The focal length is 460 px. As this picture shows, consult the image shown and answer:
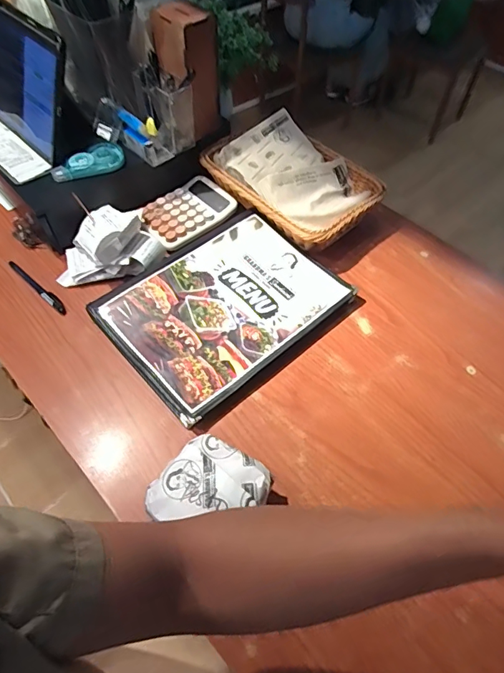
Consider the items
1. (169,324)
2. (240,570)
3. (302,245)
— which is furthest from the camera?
(302,245)

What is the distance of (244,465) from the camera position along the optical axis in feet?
1.60

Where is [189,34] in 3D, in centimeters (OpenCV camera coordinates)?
(-8.7, -42.1, 63.9)

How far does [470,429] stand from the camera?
1.883ft

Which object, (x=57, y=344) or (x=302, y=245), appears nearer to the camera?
(x=57, y=344)

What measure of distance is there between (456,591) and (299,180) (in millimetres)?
613

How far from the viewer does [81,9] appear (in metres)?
0.64

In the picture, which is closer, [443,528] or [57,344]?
[443,528]

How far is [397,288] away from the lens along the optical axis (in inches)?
28.25

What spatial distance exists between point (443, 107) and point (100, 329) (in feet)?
7.94

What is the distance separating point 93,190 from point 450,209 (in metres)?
1.90

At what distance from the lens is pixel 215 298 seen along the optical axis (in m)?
0.67

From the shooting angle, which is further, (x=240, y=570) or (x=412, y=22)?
(x=412, y=22)

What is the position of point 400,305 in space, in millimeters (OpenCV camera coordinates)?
(226, -47, 696)

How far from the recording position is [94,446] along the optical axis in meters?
0.56

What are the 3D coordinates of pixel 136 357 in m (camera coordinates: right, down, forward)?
(-0.153, 0.028, 0.604)

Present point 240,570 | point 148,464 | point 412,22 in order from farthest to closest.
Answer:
point 412,22 → point 148,464 → point 240,570

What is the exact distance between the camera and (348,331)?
0.66m

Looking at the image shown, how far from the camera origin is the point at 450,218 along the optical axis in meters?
2.13

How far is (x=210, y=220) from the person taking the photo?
0.76 m

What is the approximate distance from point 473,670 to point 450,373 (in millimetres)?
333

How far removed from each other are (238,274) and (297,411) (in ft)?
0.76

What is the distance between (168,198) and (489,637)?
729mm
